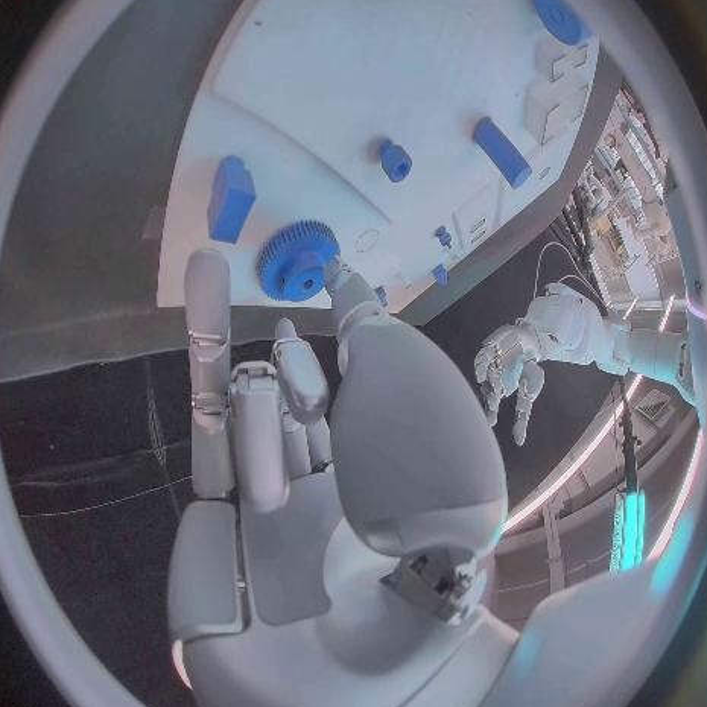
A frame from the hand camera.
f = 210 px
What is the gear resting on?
The gear is on the white board.
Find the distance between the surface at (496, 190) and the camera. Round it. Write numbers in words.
Seventeen centimetres.
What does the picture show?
A grey robot hand reaches toward a white board holding several blue parts, with another robot hand off to the right.
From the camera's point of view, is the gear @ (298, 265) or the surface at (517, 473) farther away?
The surface at (517, 473).
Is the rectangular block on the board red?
No, it's blue.
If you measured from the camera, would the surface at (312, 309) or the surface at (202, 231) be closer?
The surface at (202, 231).
